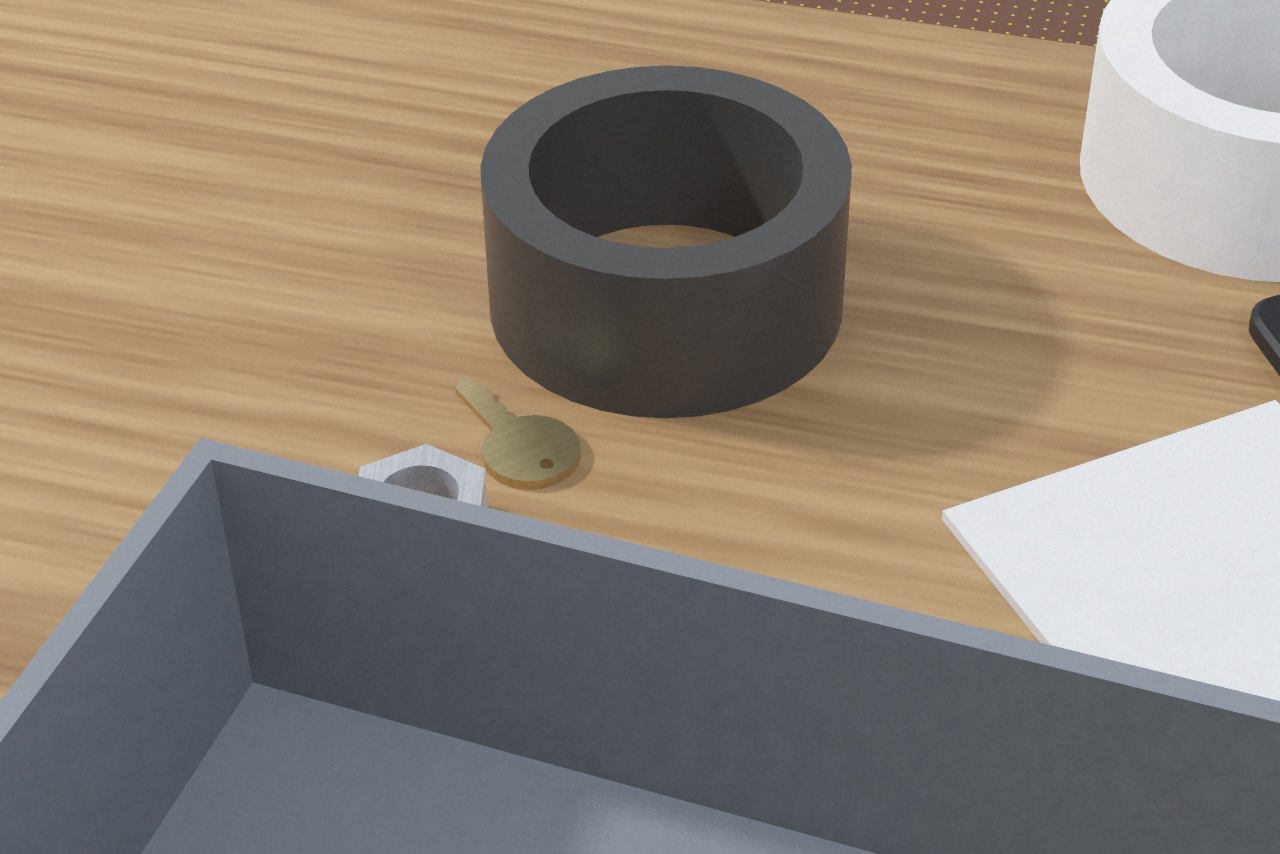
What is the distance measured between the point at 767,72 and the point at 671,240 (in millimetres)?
99

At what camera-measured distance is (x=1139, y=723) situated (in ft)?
1.415

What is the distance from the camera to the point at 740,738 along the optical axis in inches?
18.75

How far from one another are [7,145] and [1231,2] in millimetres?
389

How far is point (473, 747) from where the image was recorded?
50.9 cm

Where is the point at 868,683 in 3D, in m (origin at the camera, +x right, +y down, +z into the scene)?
(0.047, 0.053, 0.451)

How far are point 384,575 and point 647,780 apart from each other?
7.6cm

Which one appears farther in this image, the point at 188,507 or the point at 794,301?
the point at 794,301

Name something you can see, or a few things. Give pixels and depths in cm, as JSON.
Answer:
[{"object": "tile", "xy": [1149, 553], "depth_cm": 55.5}]

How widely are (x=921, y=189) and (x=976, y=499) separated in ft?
0.470

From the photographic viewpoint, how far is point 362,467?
0.561m

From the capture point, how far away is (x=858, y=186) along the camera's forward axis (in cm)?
68.1

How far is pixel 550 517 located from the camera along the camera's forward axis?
57.1cm

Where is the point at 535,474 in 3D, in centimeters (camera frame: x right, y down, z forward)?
(-2.8, 1.3, 57.9)

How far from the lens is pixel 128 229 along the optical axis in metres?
0.668

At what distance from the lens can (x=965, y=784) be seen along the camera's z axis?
0.461 meters

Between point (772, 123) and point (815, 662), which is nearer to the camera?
point (815, 662)

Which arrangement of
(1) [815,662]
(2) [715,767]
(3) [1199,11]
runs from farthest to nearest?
(3) [1199,11], (2) [715,767], (1) [815,662]
